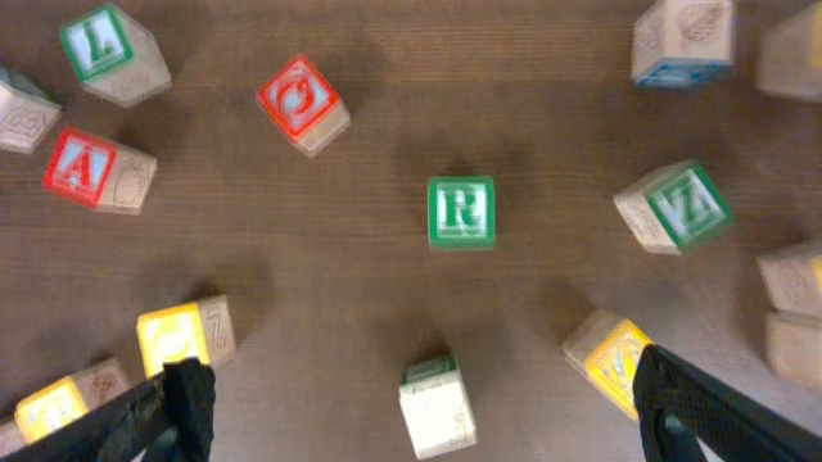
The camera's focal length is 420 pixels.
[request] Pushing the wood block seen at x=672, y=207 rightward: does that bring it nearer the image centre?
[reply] No.
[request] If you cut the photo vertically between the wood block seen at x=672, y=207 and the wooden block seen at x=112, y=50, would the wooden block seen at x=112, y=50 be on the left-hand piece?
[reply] Yes.
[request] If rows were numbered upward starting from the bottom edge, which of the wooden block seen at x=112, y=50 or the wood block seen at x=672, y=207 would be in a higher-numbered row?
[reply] The wooden block.
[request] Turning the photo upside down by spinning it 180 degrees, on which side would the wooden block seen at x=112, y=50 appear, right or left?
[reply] Right.
